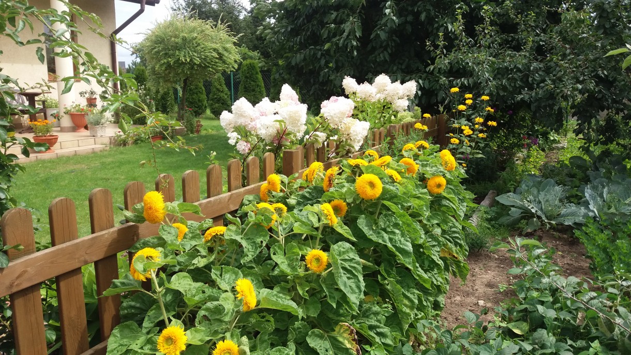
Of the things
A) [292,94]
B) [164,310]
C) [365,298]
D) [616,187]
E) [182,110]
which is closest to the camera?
[164,310]

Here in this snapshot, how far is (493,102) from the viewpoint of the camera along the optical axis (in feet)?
18.4

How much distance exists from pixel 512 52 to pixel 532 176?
171cm

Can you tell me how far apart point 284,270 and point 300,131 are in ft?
4.52

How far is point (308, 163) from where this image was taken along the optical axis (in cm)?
304

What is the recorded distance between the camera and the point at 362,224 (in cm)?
190

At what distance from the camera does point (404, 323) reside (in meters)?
2.02

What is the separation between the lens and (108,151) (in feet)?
28.2

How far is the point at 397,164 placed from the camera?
2.54 meters

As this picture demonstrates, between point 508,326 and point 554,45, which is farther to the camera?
point 554,45

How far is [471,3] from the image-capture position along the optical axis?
6188mm

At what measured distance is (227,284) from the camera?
145 centimetres

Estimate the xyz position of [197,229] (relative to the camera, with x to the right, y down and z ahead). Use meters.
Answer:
(-0.46, 0.20, 1.72)

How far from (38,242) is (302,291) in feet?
3.74

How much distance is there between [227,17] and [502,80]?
31.1 meters

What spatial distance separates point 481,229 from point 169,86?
1148cm

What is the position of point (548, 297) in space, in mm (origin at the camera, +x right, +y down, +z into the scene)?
(1244, 639, 2363)

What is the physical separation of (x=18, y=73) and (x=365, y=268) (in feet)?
34.6

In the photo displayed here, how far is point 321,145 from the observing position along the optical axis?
3180 millimetres

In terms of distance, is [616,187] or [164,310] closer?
[164,310]

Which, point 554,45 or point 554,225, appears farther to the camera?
point 554,45

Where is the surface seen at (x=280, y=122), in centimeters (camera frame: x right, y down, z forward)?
(-21, -34, 272)

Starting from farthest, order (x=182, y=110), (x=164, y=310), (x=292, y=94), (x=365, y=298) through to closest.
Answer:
(x=182, y=110), (x=292, y=94), (x=365, y=298), (x=164, y=310)
